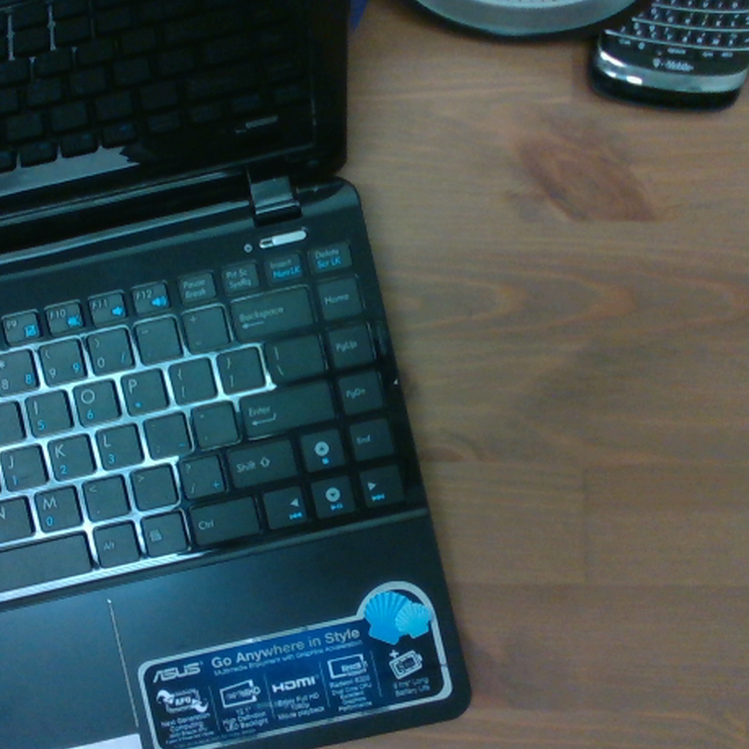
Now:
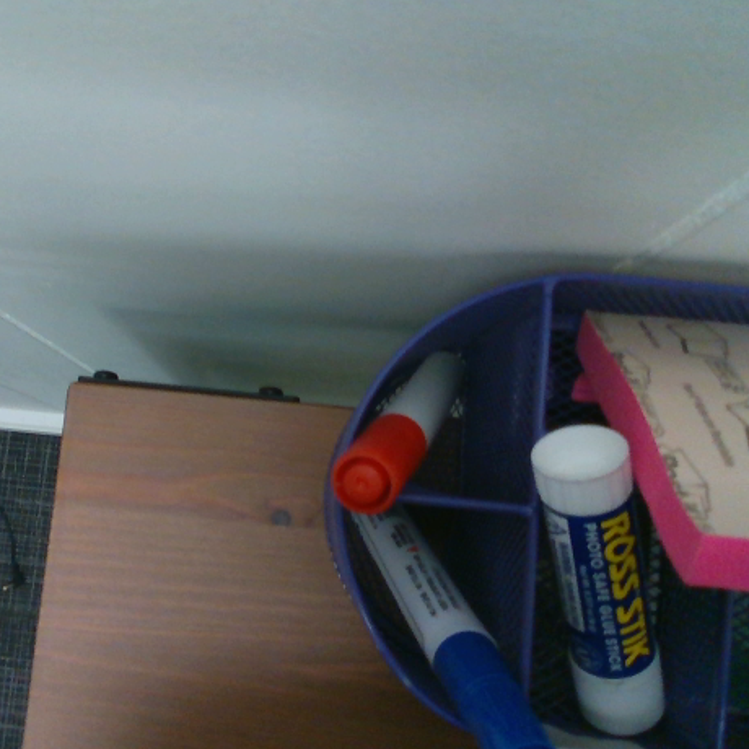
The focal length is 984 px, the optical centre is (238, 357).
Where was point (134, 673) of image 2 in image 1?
out of view
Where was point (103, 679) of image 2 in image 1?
out of view
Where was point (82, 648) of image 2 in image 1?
out of view
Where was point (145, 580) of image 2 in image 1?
out of view
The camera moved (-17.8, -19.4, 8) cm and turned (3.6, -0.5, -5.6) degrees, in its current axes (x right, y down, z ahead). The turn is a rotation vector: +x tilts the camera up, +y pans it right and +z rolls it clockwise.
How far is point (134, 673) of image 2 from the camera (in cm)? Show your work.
Same point in image 1: out of view, so can't triangulate
Depth ~ 34.5 cm
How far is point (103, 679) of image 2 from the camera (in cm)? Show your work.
Same point in image 1: out of view, so can't triangulate
Depth ~ 34.5 cm
